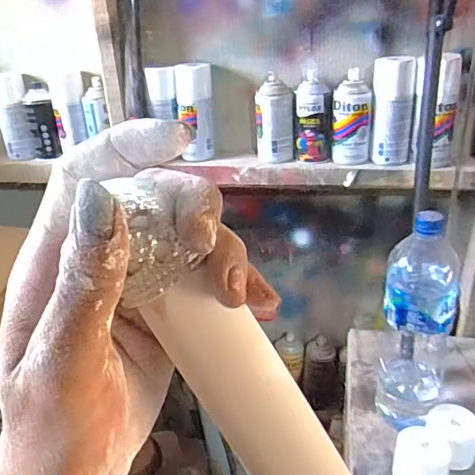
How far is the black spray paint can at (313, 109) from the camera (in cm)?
87.5
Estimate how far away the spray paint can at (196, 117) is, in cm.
91.2
